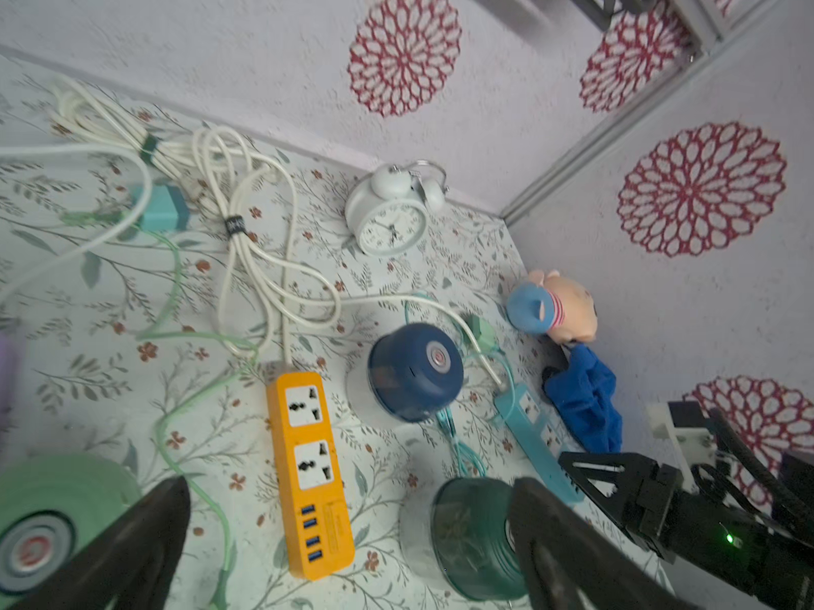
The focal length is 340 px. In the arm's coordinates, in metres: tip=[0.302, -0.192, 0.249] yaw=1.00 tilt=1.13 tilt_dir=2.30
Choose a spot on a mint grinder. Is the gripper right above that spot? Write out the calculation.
Mint grinder: at (12, 532)
Spot straight below the gripper: (207, 529)
Offset right in the image ≈ -0.096 m
Offset up in the image ≈ -0.006 m
Image right, in the arm's axes = (cos(yaw), sin(yaw)) = (cos(1.00), sin(1.00)) = (0.540, 0.841)
Image up, in the arm's axes = (-sin(yaw), cos(yaw)) = (-0.841, 0.540)
Move = offset right * image right + offset up * image up = -0.096 * (0.540, 0.841) + (-0.006) * (-0.841, 0.540) = (-0.047, -0.084) m
New position = tip + move = (0.302, -0.192) + (-0.047, -0.084) = (0.255, -0.276) m
Distance to move = sqrt((-0.047)^2 + (-0.084)^2) = 0.096 m
Lined up (within 0.02 m)? 0.096 >= 0.02, so no
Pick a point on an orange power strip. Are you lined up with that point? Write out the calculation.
Orange power strip: at (310, 476)
Spot straight below the gripper: (207, 529)
Offset right in the image ≈ 0.071 m
Offset up in the image ≈ 0.037 m
Image right, in the arm's axes = (cos(yaw), sin(yaw)) = (cos(1.00), sin(1.00)) = (0.540, 0.841)
Image up, in the arm's axes = (-sin(yaw), cos(yaw)) = (-0.841, 0.540)
Move = offset right * image right + offset up * image up = 0.071 * (0.540, 0.841) + 0.037 * (-0.841, 0.540) = (0.007, 0.080) m
New position = tip + move = (0.302, -0.192) + (0.007, 0.080) = (0.309, -0.112) m
Distance to move = sqrt(0.007^2 + 0.080^2) = 0.080 m
Lined up (within 0.02 m)? 0.080 >= 0.02, so no
